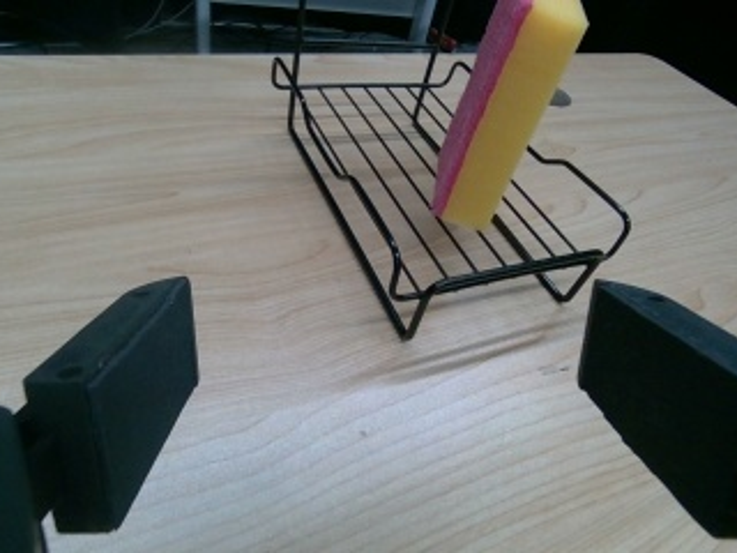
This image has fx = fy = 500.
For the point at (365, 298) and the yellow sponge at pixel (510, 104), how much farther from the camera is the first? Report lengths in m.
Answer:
0.047 metres
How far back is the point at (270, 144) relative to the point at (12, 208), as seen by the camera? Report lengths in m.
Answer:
0.090 metres
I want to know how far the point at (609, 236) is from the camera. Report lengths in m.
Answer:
0.359 metres
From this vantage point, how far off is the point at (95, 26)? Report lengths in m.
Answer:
1.372 metres
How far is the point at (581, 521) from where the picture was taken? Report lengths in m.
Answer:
0.212 metres
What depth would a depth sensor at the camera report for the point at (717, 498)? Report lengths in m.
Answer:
0.070 metres
